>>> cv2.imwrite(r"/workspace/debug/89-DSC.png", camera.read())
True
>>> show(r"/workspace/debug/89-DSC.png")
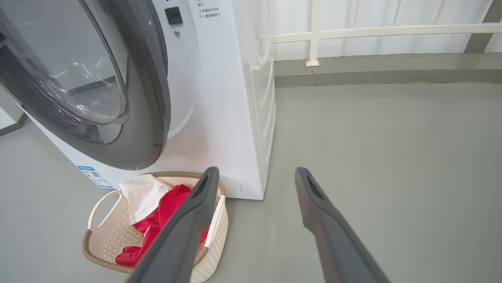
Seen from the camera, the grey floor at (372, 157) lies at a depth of 26 in.
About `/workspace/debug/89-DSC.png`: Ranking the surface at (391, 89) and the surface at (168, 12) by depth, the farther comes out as the surface at (391, 89).
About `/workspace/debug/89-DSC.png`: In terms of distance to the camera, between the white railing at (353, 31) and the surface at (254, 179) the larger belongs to the white railing at (353, 31).
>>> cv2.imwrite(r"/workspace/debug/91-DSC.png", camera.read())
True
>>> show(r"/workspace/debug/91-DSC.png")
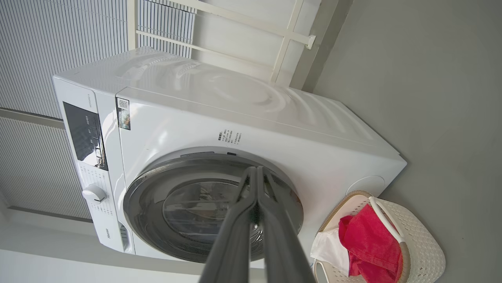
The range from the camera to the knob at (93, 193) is 20 in.
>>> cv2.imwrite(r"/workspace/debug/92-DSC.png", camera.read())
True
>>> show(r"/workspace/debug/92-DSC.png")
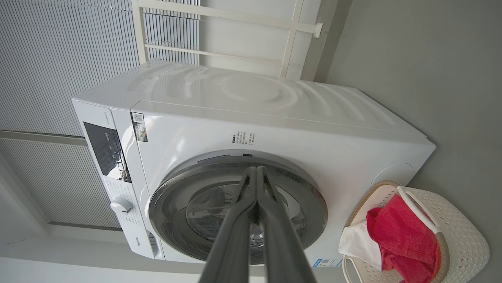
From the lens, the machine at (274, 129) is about 16 in away.
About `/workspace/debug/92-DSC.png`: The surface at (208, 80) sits 24 in from the camera.
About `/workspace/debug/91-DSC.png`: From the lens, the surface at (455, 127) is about 16 in away.
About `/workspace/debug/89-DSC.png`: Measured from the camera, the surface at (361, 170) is 25 in away.
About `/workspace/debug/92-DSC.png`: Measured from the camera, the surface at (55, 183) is 72 in away.
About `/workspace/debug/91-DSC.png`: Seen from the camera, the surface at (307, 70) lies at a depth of 45 in.
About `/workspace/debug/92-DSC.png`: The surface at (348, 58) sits 36 in from the camera.
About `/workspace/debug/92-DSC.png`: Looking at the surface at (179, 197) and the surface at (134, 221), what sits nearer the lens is the surface at (179, 197).
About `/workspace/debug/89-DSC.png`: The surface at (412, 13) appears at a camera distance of 38 in.
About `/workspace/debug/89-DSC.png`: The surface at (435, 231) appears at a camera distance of 18 in.
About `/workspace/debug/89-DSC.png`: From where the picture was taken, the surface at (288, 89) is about 45 in away.
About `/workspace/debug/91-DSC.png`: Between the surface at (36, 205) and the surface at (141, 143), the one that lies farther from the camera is the surface at (36, 205).
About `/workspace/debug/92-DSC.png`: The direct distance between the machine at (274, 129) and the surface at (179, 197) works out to 12 in.
